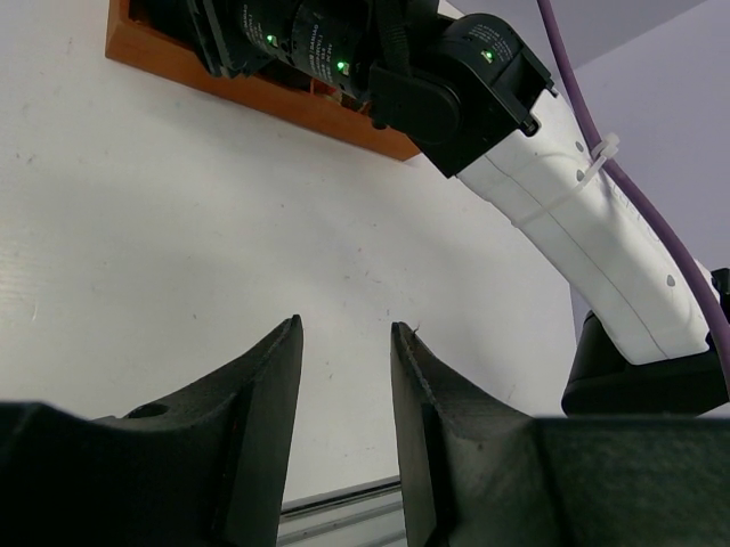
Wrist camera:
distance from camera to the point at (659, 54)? Its depth is about 780 millimeters.
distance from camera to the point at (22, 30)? Its depth is about 330 millimeters.
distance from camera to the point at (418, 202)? Its depth is about 584 millimeters.
